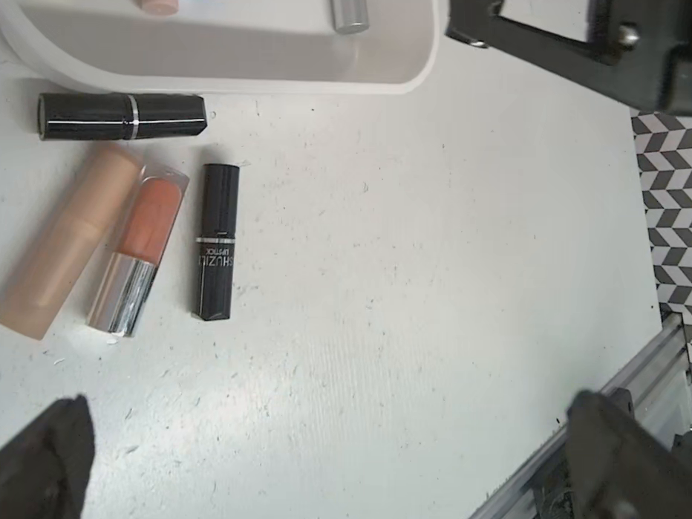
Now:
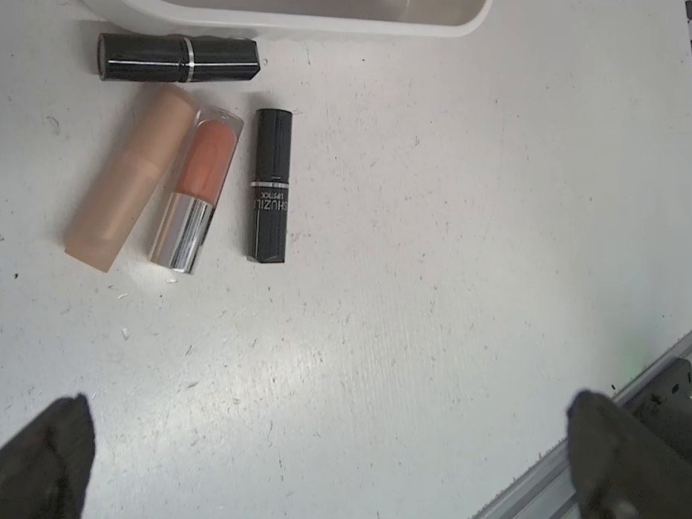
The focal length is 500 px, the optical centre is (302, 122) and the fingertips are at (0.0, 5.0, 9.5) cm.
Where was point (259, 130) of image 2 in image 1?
[206, 185]
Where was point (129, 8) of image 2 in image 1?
[68, 75]
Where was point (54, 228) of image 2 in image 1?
out of view
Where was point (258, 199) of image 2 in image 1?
[203, 255]
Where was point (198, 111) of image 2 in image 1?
[142, 168]
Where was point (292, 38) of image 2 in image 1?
[240, 92]
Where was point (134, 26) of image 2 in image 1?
[75, 86]
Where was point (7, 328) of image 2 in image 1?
out of view
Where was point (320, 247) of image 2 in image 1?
[267, 299]
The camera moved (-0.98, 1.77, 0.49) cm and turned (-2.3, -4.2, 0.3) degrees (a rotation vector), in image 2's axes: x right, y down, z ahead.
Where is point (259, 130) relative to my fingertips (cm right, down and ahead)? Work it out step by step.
Match in image 1: (206, 185)
Lens distortion: small, but non-square pixels can throw off triangulation
Depth ≈ 27.8 cm
Right of the camera = (x − centre x) × depth / focal length = (259 − 302) × 27.8 / 500 = -2.4 cm
Down from the camera = (y − centre y) × depth / focal length = (130 − 122) × 27.8 / 500 = 0.4 cm
Offset = (right, down, depth) − fingertips = (-2.4, 0.4, 27.8) − (0.0, 5.0, 9.5) = (-2.4, -4.6, 18.3) cm
Between the fingers? no
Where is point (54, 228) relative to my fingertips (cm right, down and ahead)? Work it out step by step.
Match in image 1: out of view, so can't triangulate
Depth ≈ 22.5 cm
Right of the camera ≈ -11.3 cm
Down from the camera ≈ 4.5 cm
Offset = (right, down, depth) − fingertips = (-11.3, 4.5, 22.5) − (0.0, 5.0, 9.5) = (-11.3, -0.5, 13.0) cm
Between the fingers? no
